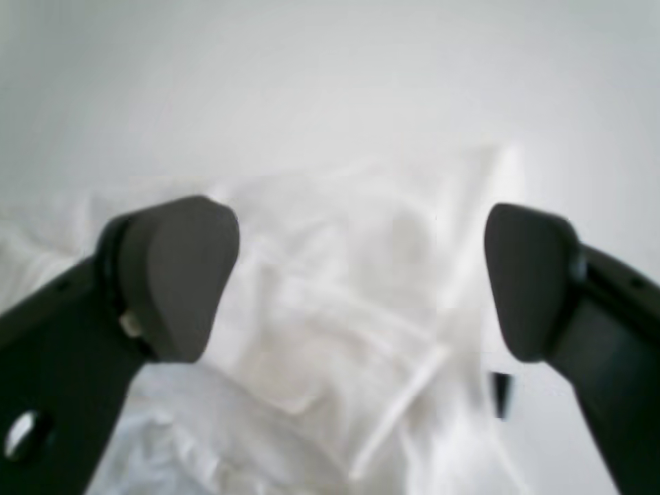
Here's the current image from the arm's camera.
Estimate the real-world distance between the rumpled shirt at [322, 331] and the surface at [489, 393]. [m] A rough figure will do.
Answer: 0.09 m
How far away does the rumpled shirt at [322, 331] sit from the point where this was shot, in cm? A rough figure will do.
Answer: 21 cm
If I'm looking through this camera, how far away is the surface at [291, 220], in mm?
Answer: 236 mm
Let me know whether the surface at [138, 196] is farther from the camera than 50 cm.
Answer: no
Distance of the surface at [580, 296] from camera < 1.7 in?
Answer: no
